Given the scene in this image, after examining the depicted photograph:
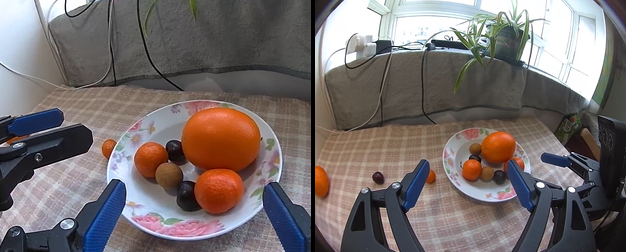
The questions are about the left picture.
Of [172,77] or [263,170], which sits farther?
[172,77]

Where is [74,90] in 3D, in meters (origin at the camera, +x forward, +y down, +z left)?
(0.499, -0.090, 0.213)

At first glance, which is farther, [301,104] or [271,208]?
[301,104]

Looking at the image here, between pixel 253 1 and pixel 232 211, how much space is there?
266 millimetres

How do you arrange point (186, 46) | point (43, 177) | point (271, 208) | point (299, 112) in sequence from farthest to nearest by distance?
point (186, 46)
point (43, 177)
point (299, 112)
point (271, 208)

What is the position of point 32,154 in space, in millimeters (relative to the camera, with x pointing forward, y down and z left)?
(96, 15, 68)

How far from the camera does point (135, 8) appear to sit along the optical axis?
317mm

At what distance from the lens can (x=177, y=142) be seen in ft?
0.734

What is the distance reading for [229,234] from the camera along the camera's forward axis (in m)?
0.153

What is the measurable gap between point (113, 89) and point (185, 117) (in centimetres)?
21.9

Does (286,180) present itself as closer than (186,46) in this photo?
Yes

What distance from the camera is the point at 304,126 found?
0.711 feet

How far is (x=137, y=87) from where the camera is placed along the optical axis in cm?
41.7

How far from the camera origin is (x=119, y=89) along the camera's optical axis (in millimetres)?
418

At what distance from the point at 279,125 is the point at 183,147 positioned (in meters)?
0.143

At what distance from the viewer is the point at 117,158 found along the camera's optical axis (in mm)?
226

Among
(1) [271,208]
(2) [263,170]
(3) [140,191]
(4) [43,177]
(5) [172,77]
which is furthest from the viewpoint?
(5) [172,77]

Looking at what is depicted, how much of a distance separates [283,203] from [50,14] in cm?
63.0

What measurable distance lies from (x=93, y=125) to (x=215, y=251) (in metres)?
0.283

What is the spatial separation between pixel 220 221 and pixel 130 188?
0.315ft

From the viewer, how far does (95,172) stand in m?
0.261

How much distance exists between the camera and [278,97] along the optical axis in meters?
0.278

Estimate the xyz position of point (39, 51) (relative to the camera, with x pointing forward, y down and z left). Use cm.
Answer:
(47.8, -20.5, 33.6)
